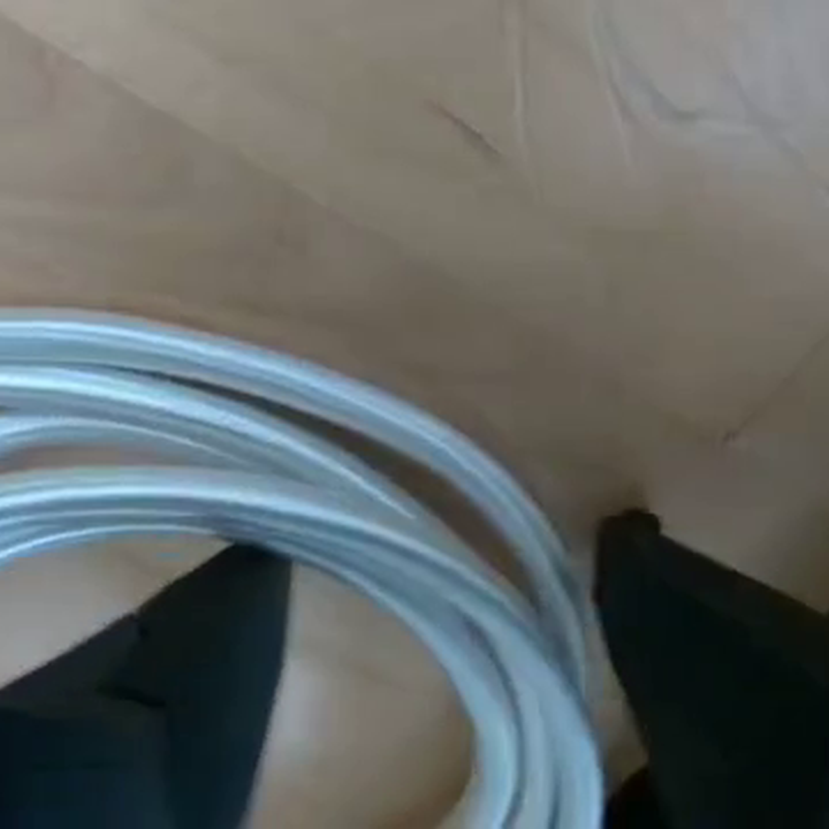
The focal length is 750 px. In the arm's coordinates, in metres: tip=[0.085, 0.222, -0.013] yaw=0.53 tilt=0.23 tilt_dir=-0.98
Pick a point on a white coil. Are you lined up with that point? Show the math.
White coil: at (480, 553)
Where the gripper would land: (439, 547)
Error right in the image ≈ 0.004 m
Error up in the image ≈ 0.006 m
Image right, in the arm's axes = (cos(yaw), sin(yaw)) = (cos(0.53), sin(0.53)) = (0.863, 0.506)
Image up, in the arm's axes = (-sin(yaw), cos(yaw)) = (-0.506, 0.863)
Move = error right · image right + error up · image up = 0.004 · (0.863, 0.506) + 0.006 · (-0.506, 0.863) = (0.000, 0.007) m
Target = tip + move = (0.085, 0.222) + (0.000, 0.007) = (0.085, 0.229) m
Length of the move = √(0.000² + 0.007²) = 0.007 m
Lined up (within 0.02 m)? 0.007 < 0.02, so yes
